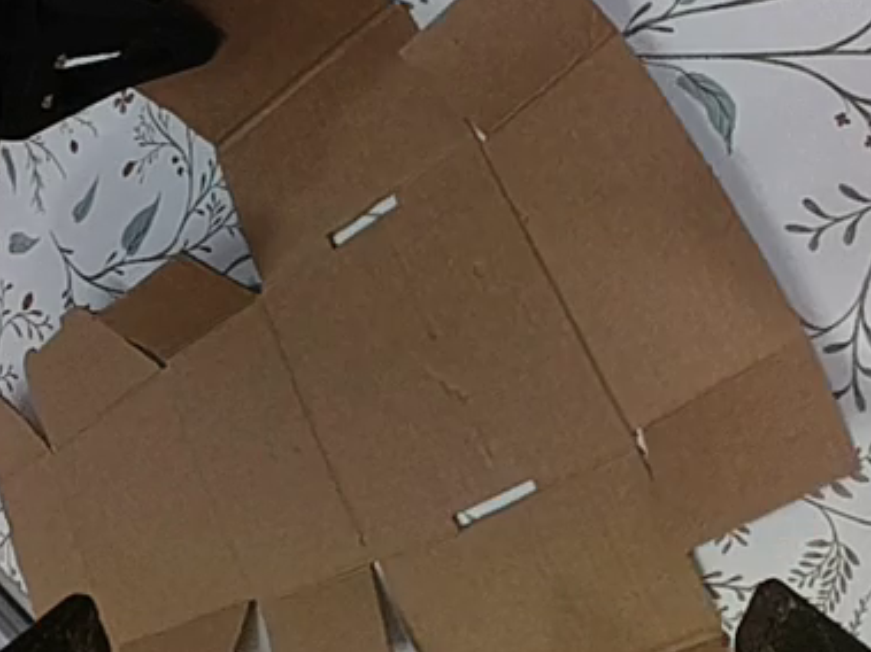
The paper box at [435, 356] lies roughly 15.7 cm from the fingertips.
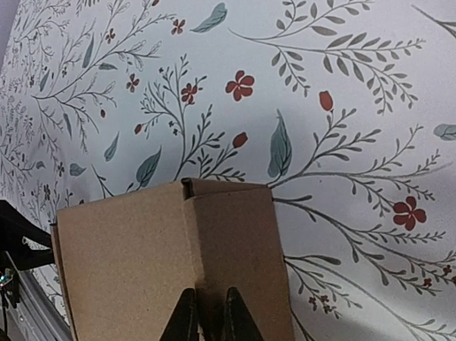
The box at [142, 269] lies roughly 3.0 cm from the fingertips.
